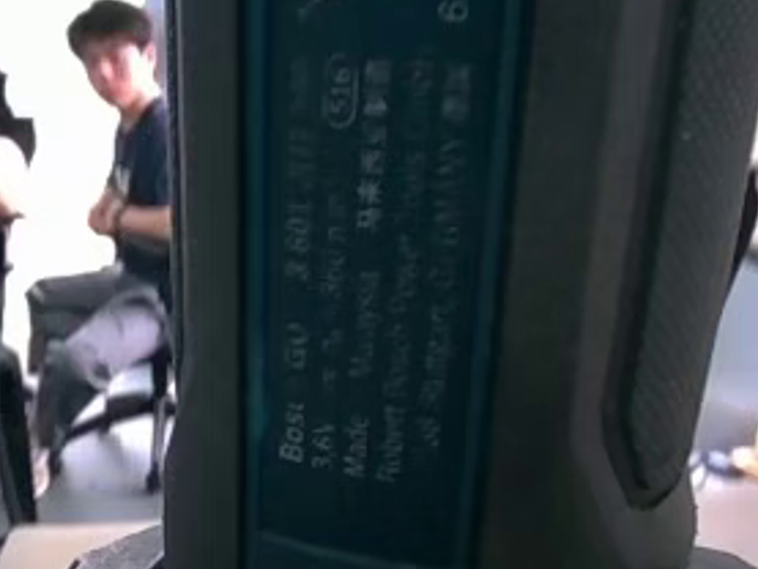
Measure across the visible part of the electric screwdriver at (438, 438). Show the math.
Real span ≈ 3.2 cm
Edge pixels: (176, 437), (691, 439)
Span in the image = √((691 − 176)² + (439 − 437)²) = 515 px
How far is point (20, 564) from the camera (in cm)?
73.4
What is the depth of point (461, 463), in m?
0.063
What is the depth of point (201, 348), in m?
0.066
